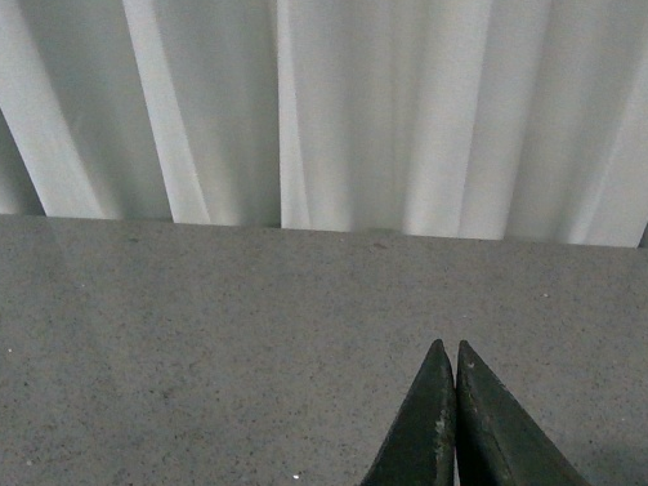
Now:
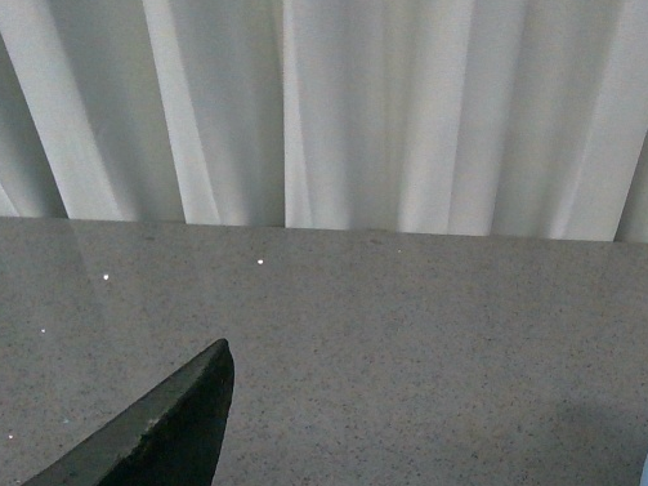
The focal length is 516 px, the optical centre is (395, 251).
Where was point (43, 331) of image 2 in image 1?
[9, 351]
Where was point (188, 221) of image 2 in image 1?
[176, 220]
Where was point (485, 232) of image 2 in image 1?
[498, 236]
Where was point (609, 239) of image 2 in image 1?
[634, 244]
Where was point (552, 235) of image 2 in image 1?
[572, 239]
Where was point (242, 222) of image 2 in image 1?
[234, 222]
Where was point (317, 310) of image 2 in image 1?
[314, 327]
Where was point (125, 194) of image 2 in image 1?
[106, 190]
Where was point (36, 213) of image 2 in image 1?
[10, 210]
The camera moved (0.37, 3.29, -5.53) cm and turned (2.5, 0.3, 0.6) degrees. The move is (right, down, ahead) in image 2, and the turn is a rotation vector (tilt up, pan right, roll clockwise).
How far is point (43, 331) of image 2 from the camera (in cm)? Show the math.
Same point in image 1: (9, 351)
Lens distortion: small
With the camera's turn undone = (9, 351) rotated by (-2.5, -0.3, -0.6) degrees = (2, 379)
Disparity in y = 379 - 331 = 48 px
Pixels from centre = 379 - 251 = 128 px
Depth = (focal length * move down - pixels from centre * move ahead) / disparity = (516 * 3.29 - 128 * (-5.53)) / 48 = (1697.64 - (-707.84)) / 48 = 2405.48 / 48 = 50.1 cm
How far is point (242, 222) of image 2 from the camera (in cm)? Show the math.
Same point in image 1: (234, 222)
Lens distortion: small
With the camera's turn undone = (234, 222) rotated by (-2.5, -0.3, -0.6) degrees = (231, 246)
Disparity in y = 246 - 222 = 24 px
Pixels from centre = 246 - 251 = -5 px
Depth = (focal length * move down - pixels from centre * move ahead) / disparity = (516 * 3.29 - (-5) * (-5.53)) / 24 = (1697.64 - 27.65) / 24 = 1669.99 / 24 = 69.6 cm
